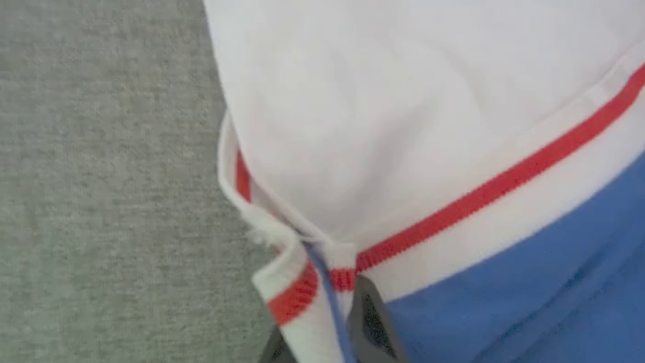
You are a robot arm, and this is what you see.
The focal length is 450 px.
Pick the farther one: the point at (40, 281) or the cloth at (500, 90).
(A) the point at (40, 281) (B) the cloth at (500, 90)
(B) the cloth at (500, 90)
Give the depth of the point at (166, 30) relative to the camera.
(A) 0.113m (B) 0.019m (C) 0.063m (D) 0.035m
(A) 0.113m
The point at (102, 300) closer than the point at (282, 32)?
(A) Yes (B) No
(A) Yes
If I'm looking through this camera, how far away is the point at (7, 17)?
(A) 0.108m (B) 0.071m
(A) 0.108m
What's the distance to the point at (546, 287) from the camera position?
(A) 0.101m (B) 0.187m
(A) 0.101m
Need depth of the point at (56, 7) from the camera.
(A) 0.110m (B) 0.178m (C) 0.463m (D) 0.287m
(A) 0.110m
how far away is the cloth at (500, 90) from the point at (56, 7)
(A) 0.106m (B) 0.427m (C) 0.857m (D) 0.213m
(A) 0.106m
